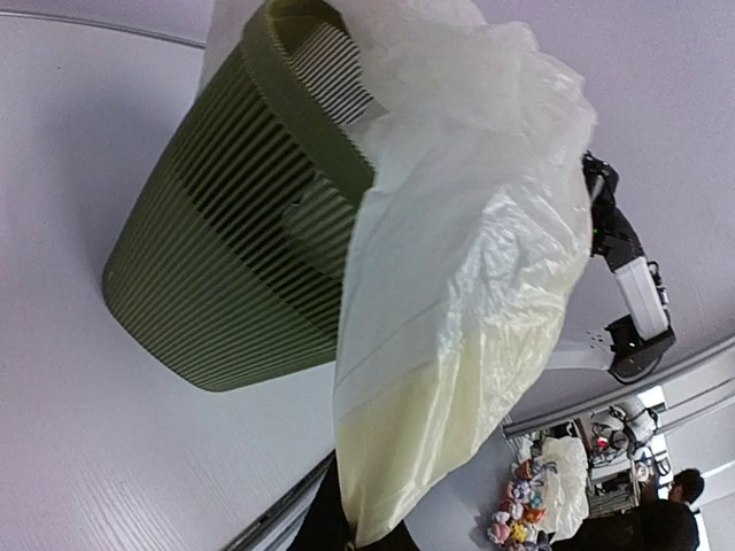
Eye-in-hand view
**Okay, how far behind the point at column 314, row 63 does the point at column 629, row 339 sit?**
roughly 25.6 centimeters

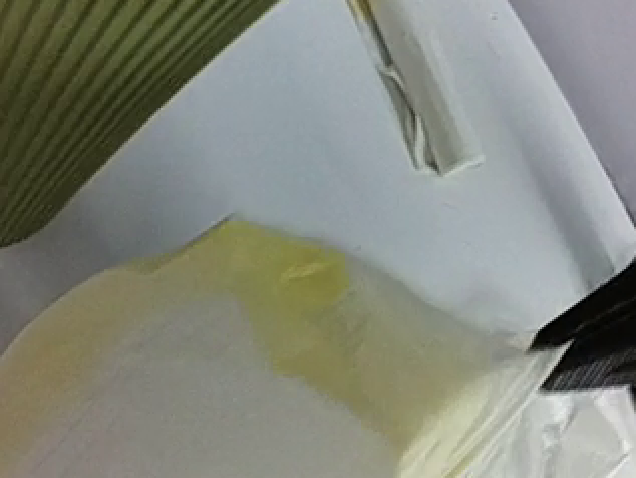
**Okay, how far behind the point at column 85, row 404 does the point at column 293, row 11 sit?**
roughly 19.6 centimeters

